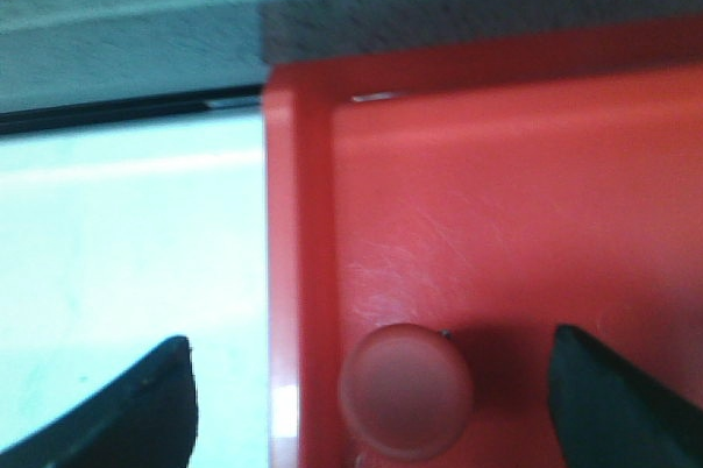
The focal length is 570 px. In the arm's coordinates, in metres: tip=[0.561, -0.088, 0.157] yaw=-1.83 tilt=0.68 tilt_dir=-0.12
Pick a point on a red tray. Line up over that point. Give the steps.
Red tray: pixel (492, 191)
Spot straight below the gripper: (402, 382)
Error right in the image ≈ 0.036 m
Error up in the image ≈ 0.079 m
Image right, in the arm's axes = (cos(yaw), sin(yaw)) = (cos(-1.83), sin(-1.83)) = (-0.256, -0.967)
Image up, in the arm's axes = (-sin(yaw), cos(yaw)) = (0.967, -0.256)
Move = error right × image right + error up × image up = 0.036 × (-0.256, -0.967) + 0.079 × (0.967, -0.256) = (0.067, -0.055) m
New position = tip + move = (0.561, -0.088) + (0.067, -0.055) = (0.628, -0.143) m
Length of the move = √(0.067² + (-0.055)²) = 0.087 m
Lined up to begin with (within 0.02 m)? 0.087 ≥ 0.02, so no
